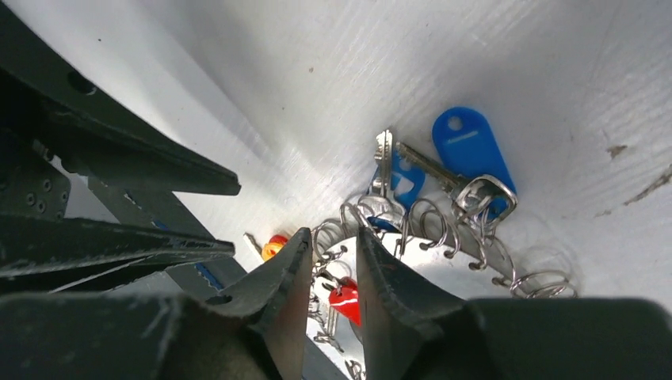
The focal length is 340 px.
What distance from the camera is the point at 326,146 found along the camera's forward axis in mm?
169

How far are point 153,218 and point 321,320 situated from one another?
0.184 metres

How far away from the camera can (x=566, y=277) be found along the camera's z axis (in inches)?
5.46

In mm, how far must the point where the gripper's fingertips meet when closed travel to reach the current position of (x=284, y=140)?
61

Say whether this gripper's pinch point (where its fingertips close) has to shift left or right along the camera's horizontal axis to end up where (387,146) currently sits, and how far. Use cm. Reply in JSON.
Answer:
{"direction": "right", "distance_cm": 2.3}

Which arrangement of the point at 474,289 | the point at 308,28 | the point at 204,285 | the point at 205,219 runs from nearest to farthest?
the point at 308,28
the point at 474,289
the point at 205,219
the point at 204,285

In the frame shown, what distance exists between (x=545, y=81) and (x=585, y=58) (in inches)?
0.46

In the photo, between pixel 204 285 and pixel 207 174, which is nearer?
pixel 207 174

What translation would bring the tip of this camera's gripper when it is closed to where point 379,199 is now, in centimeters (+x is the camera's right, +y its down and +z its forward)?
(2.2, -1.5, 1.4)

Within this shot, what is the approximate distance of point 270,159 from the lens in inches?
7.60

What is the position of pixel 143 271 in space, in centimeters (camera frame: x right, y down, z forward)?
(-8.9, 3.6, 15.6)

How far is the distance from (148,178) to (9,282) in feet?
0.200

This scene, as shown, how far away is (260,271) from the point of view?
9.4 centimetres

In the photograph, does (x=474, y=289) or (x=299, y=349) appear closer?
(x=299, y=349)

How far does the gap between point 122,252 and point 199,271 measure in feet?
0.674

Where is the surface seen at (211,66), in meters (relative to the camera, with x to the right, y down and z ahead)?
(-0.067, -0.068, 0.182)

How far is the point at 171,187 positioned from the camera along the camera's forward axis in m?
0.168

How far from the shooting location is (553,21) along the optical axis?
0.335 ft

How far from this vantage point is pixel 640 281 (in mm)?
125

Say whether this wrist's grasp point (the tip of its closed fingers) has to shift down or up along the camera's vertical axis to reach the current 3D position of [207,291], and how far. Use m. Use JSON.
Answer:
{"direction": "down", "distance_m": 0.078}

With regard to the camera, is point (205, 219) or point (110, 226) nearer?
point (110, 226)

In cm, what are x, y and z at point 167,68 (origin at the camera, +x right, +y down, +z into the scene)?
(-10.0, -7.4, 20.0)

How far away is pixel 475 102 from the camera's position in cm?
12.5

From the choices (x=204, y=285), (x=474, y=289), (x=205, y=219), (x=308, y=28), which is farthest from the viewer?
(x=204, y=285)

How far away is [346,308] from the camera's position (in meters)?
0.209

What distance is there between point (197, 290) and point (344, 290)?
0.202 metres

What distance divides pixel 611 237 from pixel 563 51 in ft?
0.228
